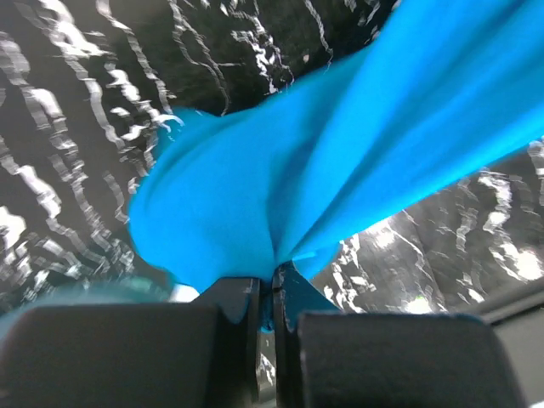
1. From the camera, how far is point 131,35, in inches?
Approximately 10.6 in.
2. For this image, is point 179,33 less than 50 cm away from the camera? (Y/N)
Y.
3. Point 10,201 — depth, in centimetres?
Roughly 31.5 cm from the viewpoint.
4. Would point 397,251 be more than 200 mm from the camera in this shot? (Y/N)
Y.
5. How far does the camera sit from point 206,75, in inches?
11.0 in from the camera.
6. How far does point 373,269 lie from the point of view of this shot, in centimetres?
33.2 cm.
